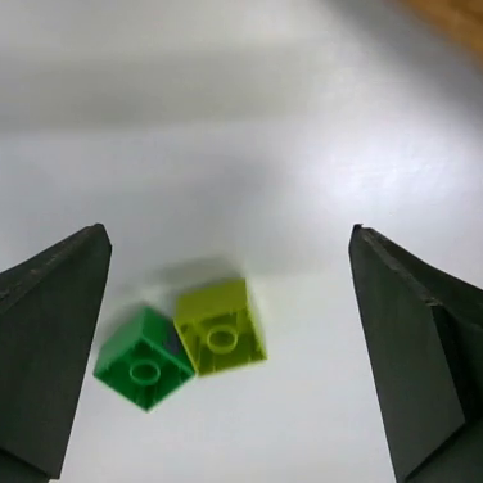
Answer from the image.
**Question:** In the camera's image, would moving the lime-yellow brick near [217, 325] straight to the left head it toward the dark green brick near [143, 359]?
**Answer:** yes

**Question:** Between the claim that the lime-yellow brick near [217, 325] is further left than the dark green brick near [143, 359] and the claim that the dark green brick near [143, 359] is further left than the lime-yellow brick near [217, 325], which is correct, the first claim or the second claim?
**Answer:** the second claim

